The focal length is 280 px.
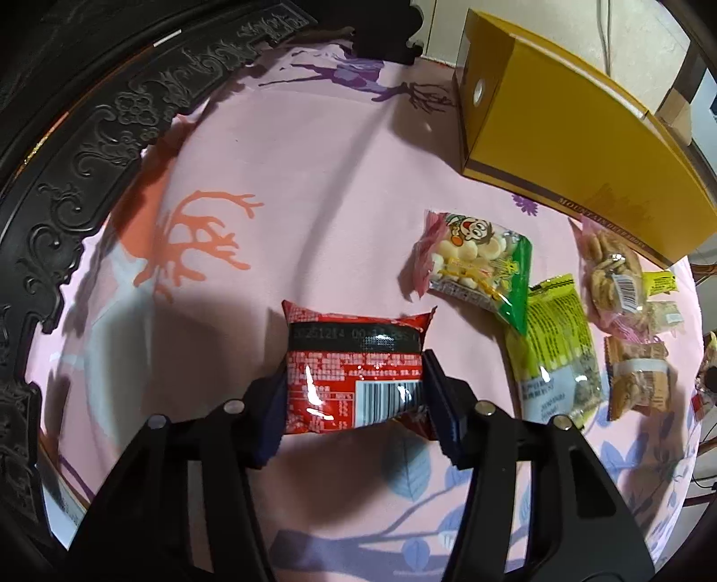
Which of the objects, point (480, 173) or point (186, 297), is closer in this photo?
point (186, 297)

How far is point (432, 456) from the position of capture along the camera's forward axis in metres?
0.116

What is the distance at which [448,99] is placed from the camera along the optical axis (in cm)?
25.7

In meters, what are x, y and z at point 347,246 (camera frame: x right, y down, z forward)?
(-0.006, -0.023, 0.161)

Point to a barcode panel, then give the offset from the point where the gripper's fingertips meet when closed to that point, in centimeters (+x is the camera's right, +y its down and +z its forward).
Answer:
[387, 401], offset (1.2, 1.0, -3.1)

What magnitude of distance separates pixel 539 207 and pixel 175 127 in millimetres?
367

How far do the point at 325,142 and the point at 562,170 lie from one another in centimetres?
19.1

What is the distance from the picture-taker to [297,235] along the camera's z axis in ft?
0.536

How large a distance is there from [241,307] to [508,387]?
15.3 cm

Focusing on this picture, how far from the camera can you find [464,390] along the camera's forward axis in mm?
87

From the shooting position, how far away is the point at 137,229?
0.158 metres

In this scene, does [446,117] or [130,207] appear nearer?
[130,207]

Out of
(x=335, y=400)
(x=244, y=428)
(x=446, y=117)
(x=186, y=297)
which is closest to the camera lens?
(x=244, y=428)

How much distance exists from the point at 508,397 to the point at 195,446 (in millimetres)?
150

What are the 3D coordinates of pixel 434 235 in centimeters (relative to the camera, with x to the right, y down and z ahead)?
(4.5, -2.9, 15.6)

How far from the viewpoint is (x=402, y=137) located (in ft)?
0.685

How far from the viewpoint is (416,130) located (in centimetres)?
21.5

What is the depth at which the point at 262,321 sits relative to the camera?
0.452 feet

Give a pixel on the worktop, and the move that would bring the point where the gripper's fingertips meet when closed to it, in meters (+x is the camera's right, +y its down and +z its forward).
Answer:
(291, 179), offset (-0.047, -0.110, 0.052)
